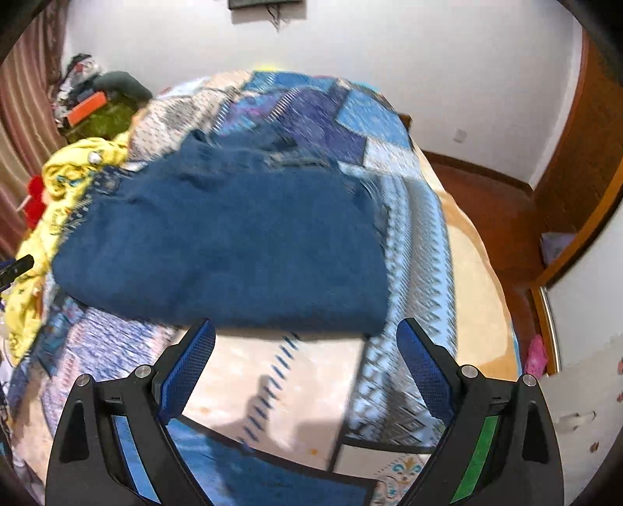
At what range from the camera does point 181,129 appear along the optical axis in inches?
18.98

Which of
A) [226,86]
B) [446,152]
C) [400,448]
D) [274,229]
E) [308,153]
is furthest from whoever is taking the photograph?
[446,152]

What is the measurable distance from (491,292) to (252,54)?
152.0 cm

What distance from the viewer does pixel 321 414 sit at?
0.158m

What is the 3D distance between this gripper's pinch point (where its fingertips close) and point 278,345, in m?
0.082

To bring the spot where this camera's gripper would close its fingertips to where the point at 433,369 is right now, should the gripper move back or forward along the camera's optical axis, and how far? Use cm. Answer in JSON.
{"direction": "back", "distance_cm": 5.7}

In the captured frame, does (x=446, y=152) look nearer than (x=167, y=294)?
No

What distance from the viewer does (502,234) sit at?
101.4 cm

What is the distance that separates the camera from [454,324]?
0.627 feet

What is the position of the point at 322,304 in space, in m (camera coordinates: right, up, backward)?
(0.015, -0.037, -0.194)

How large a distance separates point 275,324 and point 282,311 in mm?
13

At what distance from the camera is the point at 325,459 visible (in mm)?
132

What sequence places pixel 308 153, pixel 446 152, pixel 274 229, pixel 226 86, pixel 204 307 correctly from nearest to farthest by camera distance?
pixel 204 307, pixel 274 229, pixel 308 153, pixel 226 86, pixel 446 152

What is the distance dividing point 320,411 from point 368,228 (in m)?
0.176

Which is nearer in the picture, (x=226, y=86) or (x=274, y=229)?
(x=274, y=229)

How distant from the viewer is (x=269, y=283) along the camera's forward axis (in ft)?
0.660

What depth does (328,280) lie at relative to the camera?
205 mm

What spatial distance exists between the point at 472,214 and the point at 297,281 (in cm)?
133.6

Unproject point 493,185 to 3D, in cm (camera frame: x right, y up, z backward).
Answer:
(138.2, 53.3, -129.2)

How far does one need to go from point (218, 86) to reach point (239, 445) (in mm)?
764

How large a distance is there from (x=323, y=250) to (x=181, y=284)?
136mm

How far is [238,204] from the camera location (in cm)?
24.7

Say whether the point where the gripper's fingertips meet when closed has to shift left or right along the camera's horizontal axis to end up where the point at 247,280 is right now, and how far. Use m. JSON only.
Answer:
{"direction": "left", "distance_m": 0.050}

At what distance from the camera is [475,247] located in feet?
0.849

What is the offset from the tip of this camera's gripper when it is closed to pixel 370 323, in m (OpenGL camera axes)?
(0.054, -0.017, -0.061)

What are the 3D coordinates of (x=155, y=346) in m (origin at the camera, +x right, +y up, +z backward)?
(-0.140, -0.082, -0.184)

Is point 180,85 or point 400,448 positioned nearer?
point 400,448
